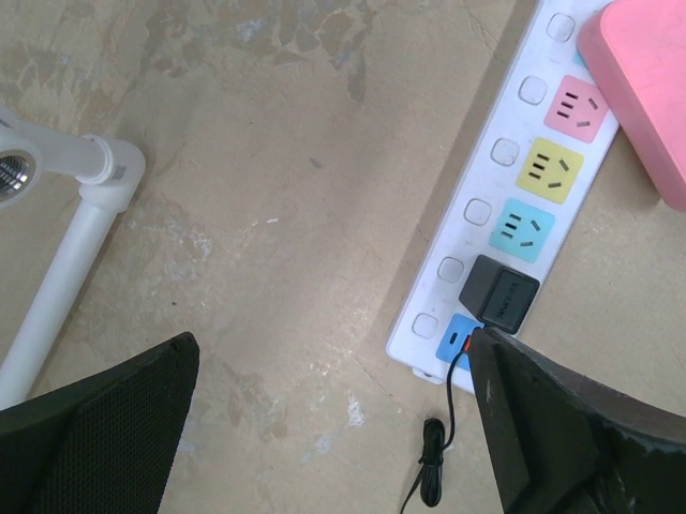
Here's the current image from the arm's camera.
To get the free pink socket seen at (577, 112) out of the picture by the shortest sideways route, do I slide it right or left?
right

Which side of the photo is the free pink socket on, left or right?
right

